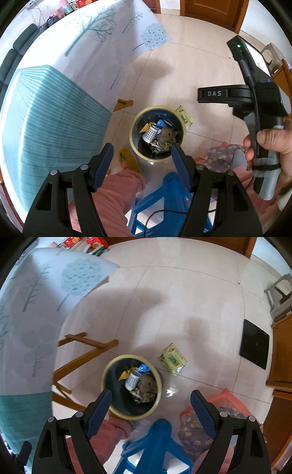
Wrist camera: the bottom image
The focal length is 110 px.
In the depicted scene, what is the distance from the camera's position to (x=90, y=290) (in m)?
0.175

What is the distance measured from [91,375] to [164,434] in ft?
2.038

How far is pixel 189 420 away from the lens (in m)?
0.336

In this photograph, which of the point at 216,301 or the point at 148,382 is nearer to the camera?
the point at 148,382

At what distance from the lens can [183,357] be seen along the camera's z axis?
1.956 ft

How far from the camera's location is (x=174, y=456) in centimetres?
39.2

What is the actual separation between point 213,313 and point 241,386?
48.8 cm

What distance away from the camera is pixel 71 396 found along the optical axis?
775 millimetres

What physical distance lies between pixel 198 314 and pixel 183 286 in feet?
0.801

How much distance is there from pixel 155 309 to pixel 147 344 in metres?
0.229

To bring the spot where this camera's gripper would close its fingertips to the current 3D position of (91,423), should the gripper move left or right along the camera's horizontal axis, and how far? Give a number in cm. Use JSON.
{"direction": "left", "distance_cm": 4.3}

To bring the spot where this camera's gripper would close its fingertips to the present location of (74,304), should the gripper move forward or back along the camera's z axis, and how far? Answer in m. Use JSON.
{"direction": "forward", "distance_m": 0.047}

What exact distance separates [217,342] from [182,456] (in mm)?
641

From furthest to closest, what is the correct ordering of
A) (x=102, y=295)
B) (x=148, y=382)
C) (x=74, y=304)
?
(x=102, y=295) → (x=148, y=382) → (x=74, y=304)

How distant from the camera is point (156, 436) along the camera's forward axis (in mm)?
464

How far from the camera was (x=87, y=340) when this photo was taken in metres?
0.578

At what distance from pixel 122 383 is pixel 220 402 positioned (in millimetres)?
544

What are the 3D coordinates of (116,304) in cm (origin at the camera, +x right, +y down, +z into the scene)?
(-24.8, -42.6, 71.9)

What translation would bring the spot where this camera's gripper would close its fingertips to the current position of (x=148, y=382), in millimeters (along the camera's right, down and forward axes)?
(-13, 47, 341)

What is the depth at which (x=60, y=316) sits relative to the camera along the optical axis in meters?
0.169

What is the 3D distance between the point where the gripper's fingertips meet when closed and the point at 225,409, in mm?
294

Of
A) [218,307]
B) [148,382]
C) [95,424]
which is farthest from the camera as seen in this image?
[218,307]

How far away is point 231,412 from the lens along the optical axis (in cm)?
25.2

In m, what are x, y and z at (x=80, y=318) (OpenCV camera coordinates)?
(-0.630, -0.398, 0.805)

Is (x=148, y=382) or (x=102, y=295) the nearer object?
(x=148, y=382)

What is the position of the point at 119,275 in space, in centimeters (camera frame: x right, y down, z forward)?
(-28.0, -77.9, 75.4)
